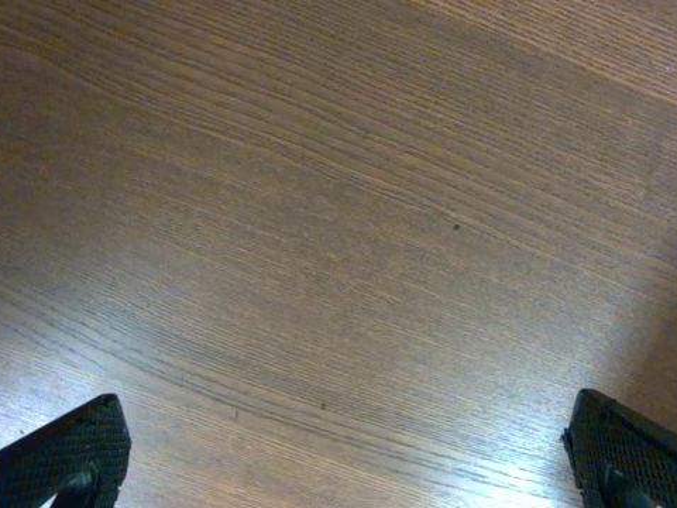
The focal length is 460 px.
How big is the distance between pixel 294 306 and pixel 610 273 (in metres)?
0.191

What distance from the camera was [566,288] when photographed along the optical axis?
10.62 inches

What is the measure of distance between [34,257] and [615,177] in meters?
0.355

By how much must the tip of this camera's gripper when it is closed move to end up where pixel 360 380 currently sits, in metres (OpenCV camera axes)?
(0.012, 0.047, 0.197)

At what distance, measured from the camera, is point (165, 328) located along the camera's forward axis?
0.295 m

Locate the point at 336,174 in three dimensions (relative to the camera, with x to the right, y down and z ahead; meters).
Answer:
(-0.001, -0.046, 0.267)

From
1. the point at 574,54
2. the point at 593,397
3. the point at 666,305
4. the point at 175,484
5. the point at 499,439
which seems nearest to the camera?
the point at 593,397

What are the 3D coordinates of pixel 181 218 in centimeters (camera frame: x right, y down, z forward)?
(-9.5, -2.2, 28.0)

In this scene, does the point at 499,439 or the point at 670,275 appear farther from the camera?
the point at 499,439

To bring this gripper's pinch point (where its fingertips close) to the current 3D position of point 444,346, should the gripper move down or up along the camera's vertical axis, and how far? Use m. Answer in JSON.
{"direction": "down", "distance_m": 0.024}

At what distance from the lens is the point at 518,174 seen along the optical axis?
0.259 m

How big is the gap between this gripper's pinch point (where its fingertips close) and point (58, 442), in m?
0.052

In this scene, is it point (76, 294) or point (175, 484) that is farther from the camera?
point (175, 484)

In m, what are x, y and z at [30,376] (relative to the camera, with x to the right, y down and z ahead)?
(-0.206, 0.082, 0.310)

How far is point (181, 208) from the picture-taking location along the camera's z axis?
27.9 centimetres

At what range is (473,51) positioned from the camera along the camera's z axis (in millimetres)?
248

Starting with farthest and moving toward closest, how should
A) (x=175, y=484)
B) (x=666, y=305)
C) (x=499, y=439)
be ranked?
1. (x=175, y=484)
2. (x=499, y=439)
3. (x=666, y=305)

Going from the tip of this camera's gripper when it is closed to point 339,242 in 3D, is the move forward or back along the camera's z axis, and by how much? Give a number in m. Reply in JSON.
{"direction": "forward", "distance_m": 0.180}

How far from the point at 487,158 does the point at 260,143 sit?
131mm

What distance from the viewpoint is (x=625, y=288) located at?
267mm

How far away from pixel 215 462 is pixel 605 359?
264 millimetres

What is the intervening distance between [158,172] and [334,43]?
0.127 meters

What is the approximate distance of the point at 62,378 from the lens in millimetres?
309

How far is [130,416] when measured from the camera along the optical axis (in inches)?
12.23

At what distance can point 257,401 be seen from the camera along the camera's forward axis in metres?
0.301

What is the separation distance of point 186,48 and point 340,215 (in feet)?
0.419

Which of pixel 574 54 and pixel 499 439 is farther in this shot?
pixel 499 439
